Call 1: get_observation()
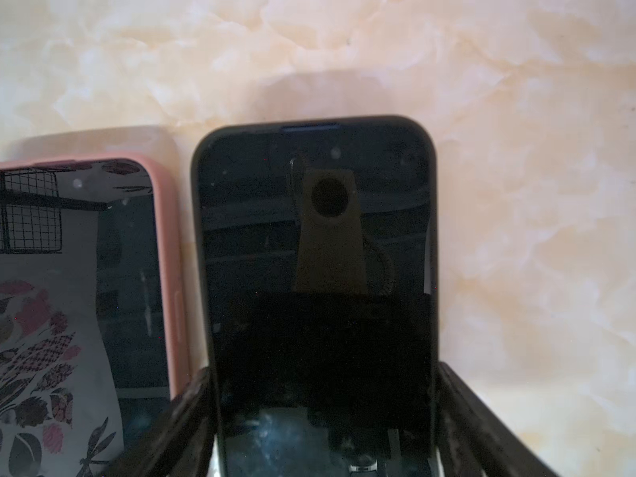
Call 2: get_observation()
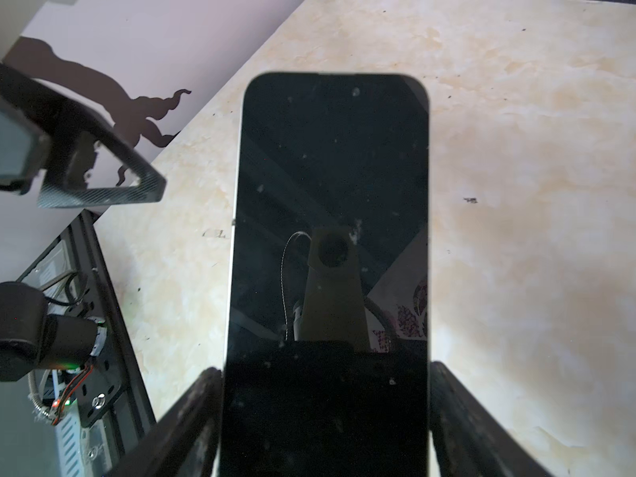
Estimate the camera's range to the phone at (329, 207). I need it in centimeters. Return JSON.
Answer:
{"value_cm": 9.1}
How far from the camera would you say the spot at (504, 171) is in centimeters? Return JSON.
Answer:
{"value_cm": 27.5}
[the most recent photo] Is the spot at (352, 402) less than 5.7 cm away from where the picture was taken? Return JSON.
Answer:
{"value": false}
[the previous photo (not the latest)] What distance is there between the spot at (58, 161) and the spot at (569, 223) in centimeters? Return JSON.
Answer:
{"value_cm": 18.9}
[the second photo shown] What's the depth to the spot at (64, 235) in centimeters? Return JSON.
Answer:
{"value_cm": 56.7}
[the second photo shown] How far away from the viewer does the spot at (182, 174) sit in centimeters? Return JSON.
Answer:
{"value_cm": 49.4}
